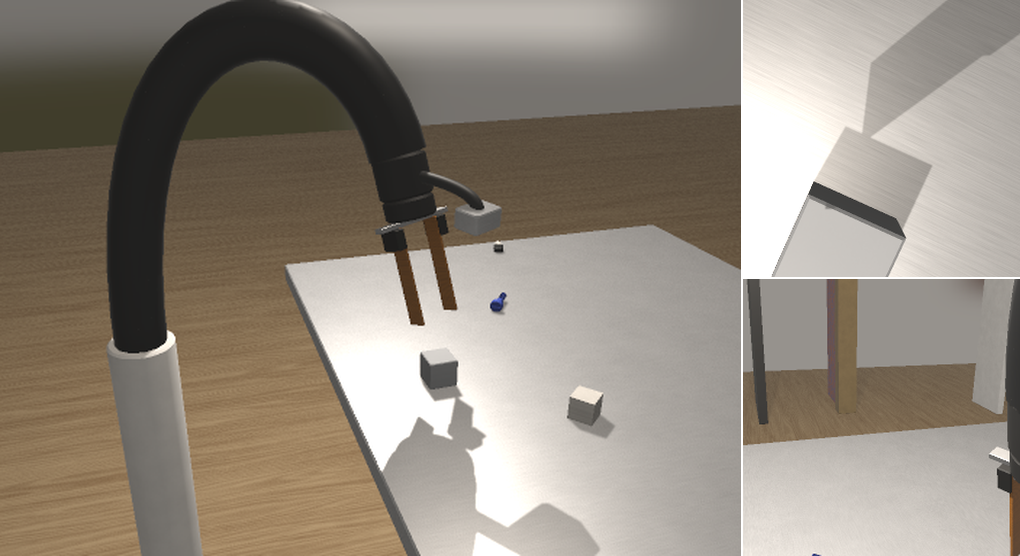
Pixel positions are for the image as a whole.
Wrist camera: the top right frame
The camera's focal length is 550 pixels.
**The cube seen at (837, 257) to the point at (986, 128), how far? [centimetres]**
Best guess: 8.1 centimetres.

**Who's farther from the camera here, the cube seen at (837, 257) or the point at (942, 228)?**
The point at (942, 228) is more distant.

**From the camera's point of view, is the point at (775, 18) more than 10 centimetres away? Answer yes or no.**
yes

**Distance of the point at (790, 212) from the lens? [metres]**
The camera is 0.217 metres from the point at (790, 212).

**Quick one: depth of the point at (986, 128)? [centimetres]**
About 22.1 centimetres from the camera.

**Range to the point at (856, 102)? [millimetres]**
217 millimetres.

